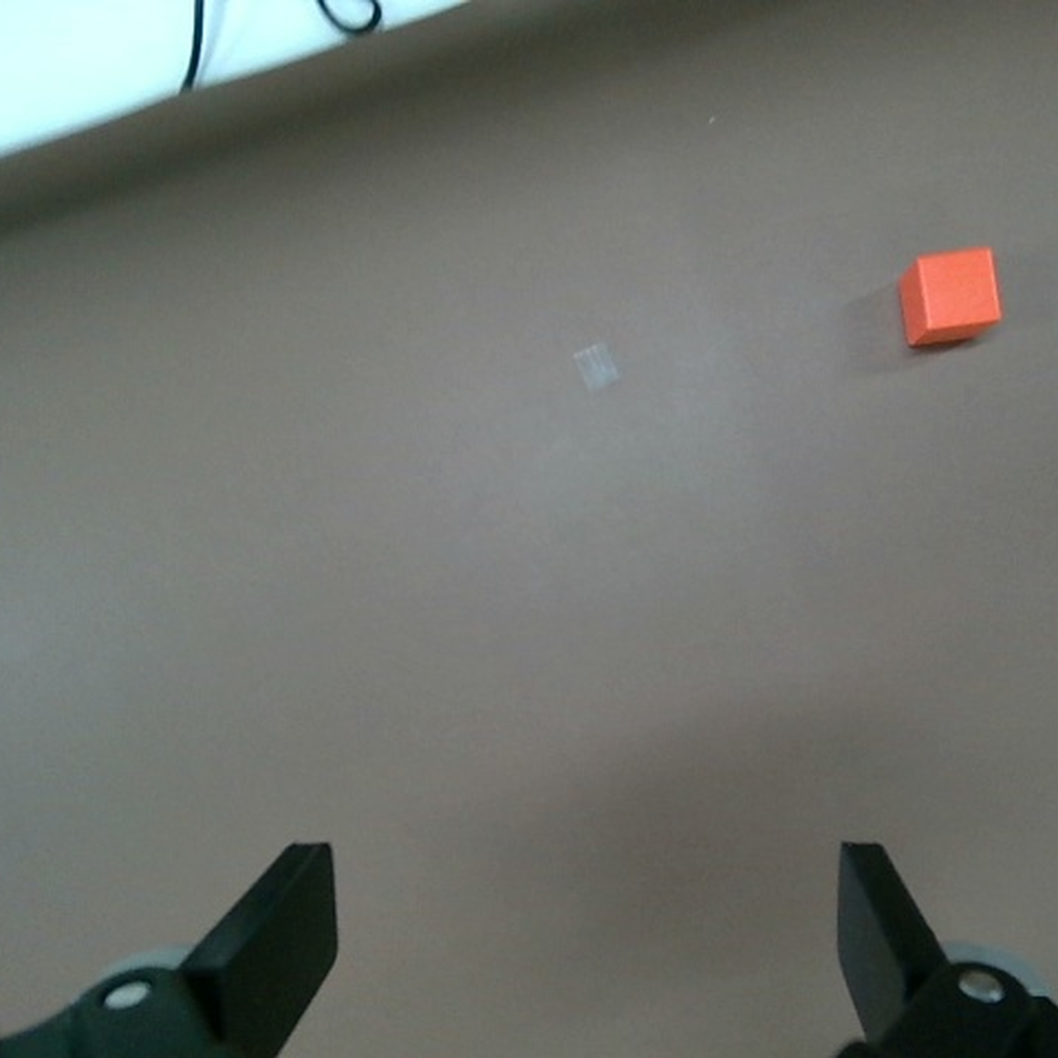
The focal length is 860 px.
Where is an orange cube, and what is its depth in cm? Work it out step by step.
Position in the image: (948, 287)
Opposite edges: (901, 304), (997, 289)
Apparent span = √((997 − 901)² + (304 − 289)²) = 97 px
Physical span ≈ 6.1 cm
Distance = focal length × physical span / apparent span = 860 × 6.1 / 97 = 54.1 cm
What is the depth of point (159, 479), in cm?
62.0
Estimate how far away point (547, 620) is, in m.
0.612
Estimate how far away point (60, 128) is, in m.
0.618
